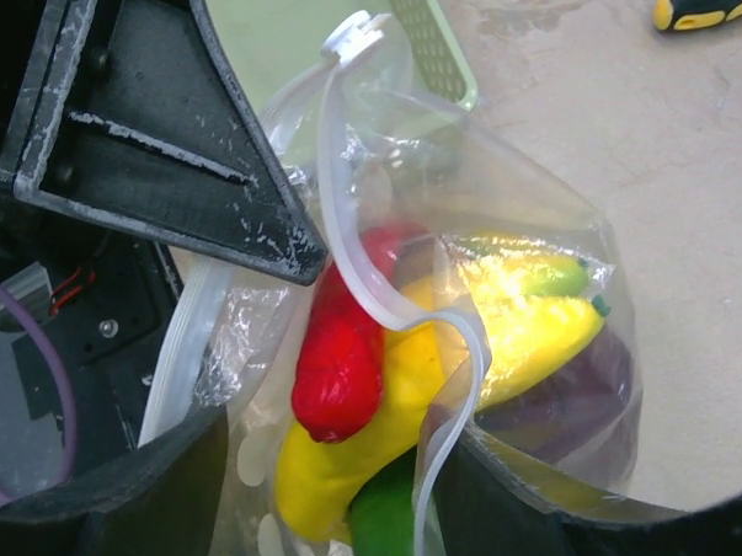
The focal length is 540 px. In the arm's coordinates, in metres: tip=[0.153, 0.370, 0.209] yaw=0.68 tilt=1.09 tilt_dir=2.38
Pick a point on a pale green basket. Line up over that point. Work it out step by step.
Pale green basket: pixel (273, 16)
Where the gripper would land: (323, 413)
Offset right in the picture ≈ -0.089 m
Offset up in the picture ≈ 0.350 m
Picture right, in the arm's axes = (cos(yaw), sin(yaw)) = (cos(0.68), sin(0.68)) = (0.778, 0.629)
Picture up, in the arm's axes = (-sin(yaw), cos(yaw)) = (-0.629, 0.778)
Move = offset right × picture right + offset up × picture up = -0.089 × (0.778, 0.629) + 0.350 × (-0.629, 0.778) = (-0.289, 0.216) m
Goal = tip + move = (0.153, 0.370) + (-0.289, 0.216) = (-0.136, 0.586) m
Distance to move = √((-0.289)² + 0.216²) = 0.361 m
Lined up already (within 0.02 m)? 0.361 ≥ 0.02, so no
